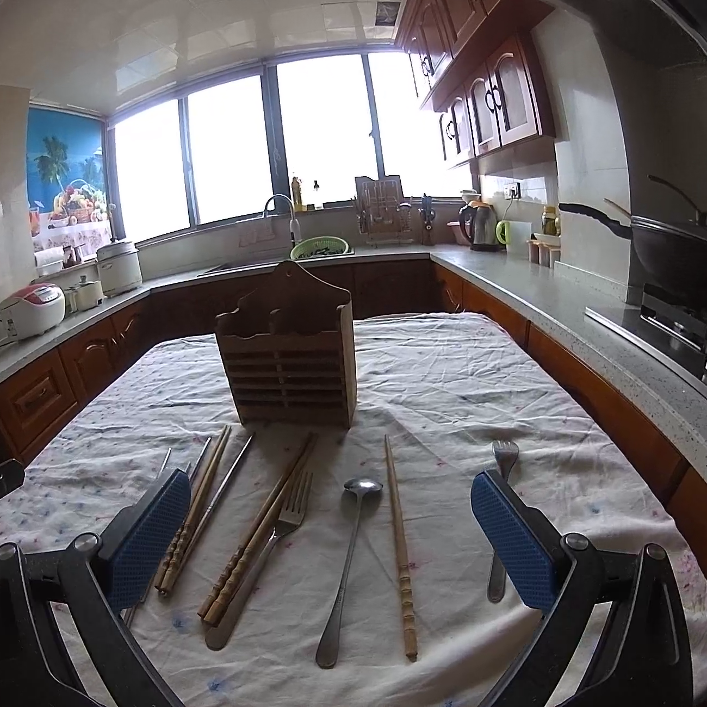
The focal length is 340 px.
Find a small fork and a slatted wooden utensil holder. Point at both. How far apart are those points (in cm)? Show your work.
Small fork: at (294, 509), depth ≈ 27.3 cm
Slatted wooden utensil holder: at (288, 354), depth ≈ 35.4 cm
Difference across the image ≈ 13.8 cm
Depth difference = 35.4 − 27.3 = 8.1 cm
Straight-line distance = √(difference across the image² + depth difference²) = √(13.8² + 8.1²) = 16.0 cm
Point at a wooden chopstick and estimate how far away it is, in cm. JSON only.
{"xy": [403, 565], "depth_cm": 20.7}
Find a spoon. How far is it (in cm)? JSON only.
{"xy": [327, 649], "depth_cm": 15.7}
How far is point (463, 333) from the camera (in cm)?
59.5
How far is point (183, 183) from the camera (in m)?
1.951
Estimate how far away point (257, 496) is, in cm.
29.1
